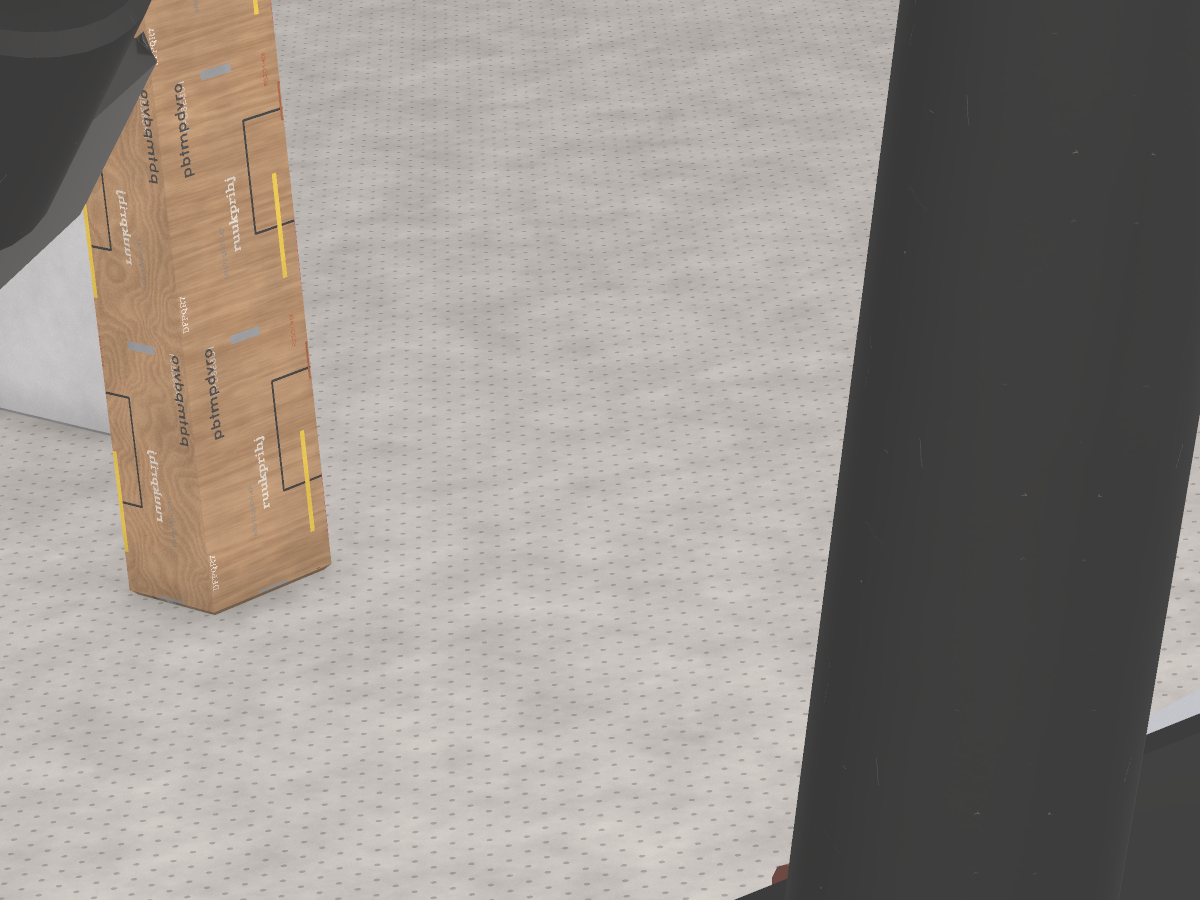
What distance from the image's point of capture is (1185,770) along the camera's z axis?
3.392 feet

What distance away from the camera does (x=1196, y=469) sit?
340.9 cm

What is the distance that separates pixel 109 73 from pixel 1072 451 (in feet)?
0.761

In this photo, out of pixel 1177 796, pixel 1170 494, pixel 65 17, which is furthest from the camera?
pixel 1177 796

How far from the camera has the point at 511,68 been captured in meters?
4.763

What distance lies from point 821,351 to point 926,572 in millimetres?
3118

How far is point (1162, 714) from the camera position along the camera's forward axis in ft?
4.475

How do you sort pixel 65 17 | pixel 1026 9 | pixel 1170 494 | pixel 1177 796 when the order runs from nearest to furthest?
pixel 1026 9 < pixel 1170 494 < pixel 65 17 < pixel 1177 796

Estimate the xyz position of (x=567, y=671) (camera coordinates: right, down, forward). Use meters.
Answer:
(-0.022, 0.148, 3.126)

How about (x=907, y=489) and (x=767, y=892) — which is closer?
(x=907, y=489)

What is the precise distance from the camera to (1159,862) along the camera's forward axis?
103.5 cm

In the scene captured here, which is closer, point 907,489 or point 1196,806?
point 907,489

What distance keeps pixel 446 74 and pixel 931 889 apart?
4.126 metres

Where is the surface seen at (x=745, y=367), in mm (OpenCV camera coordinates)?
(116, -66, 3735)

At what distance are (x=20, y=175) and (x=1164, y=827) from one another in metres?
0.349

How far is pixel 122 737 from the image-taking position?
3079 millimetres

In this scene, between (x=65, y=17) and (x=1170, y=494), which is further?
(x=65, y=17)

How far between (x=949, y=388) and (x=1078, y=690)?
50 millimetres

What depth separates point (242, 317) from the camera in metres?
3.257

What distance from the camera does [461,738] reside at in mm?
3027

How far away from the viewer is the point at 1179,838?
103.7cm

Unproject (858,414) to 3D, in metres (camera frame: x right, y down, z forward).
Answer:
(0.036, -0.005, 0.651)

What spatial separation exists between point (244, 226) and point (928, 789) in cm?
261.0
